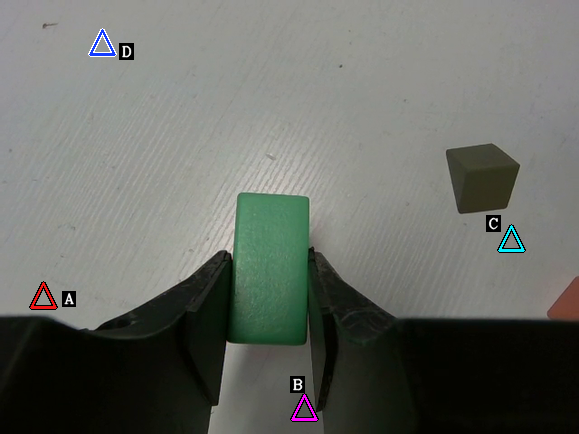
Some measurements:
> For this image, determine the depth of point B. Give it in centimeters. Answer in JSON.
{"result_cm": 19.1}
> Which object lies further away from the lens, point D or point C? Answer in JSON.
{"result": "point D"}
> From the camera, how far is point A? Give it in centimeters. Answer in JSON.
{"result_cm": 20.6}
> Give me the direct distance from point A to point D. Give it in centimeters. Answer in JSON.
{"result_cm": 16.5}
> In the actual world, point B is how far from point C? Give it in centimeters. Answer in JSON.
{"result_cm": 15.1}
